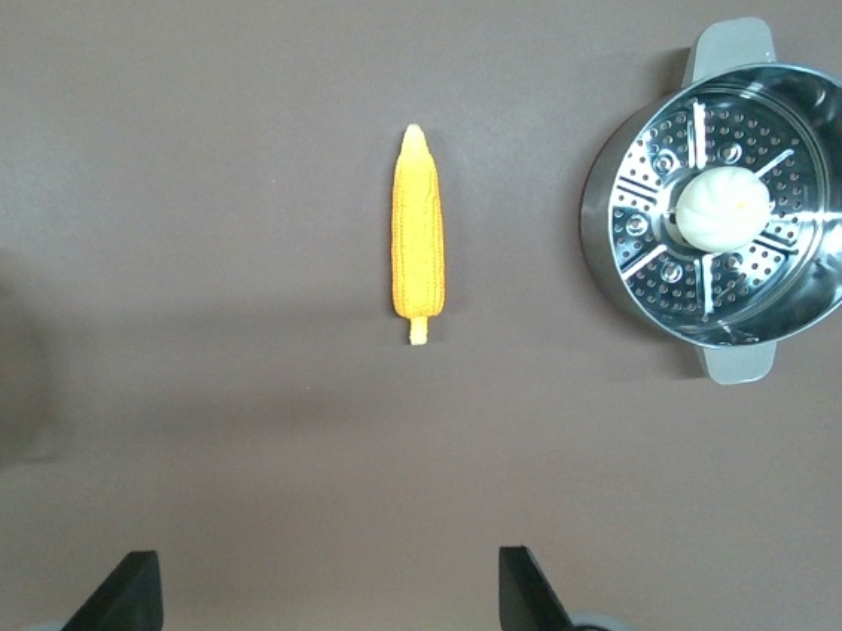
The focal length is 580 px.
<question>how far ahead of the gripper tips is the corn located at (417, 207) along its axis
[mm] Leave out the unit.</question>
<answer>388</answer>
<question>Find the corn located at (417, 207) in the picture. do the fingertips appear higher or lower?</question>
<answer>lower</answer>
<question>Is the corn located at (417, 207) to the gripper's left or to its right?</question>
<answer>right</answer>
